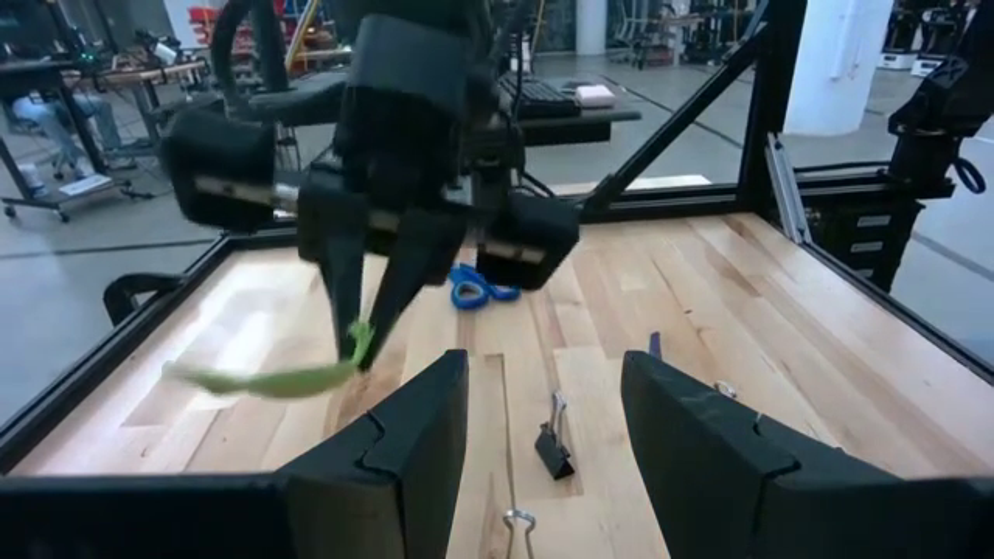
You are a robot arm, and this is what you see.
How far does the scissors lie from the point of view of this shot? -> 0.543 meters
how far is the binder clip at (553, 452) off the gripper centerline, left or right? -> Right by 0.024 meters
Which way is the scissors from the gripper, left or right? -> Left
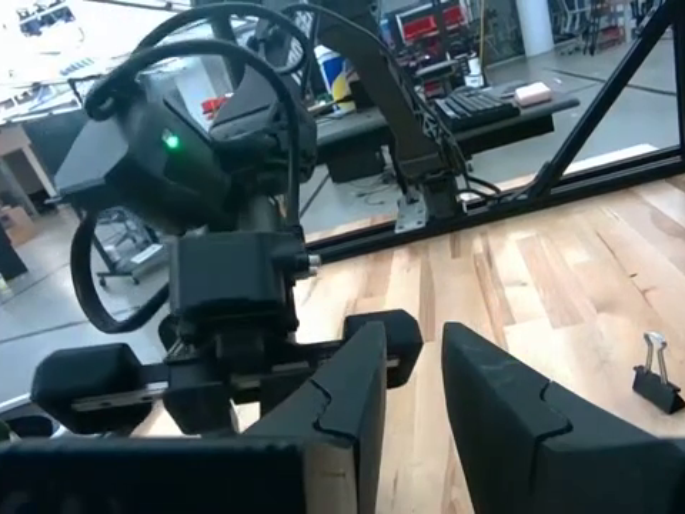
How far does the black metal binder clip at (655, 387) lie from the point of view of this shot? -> 0.320 meters
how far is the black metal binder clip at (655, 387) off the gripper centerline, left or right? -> Right by 0.187 meters
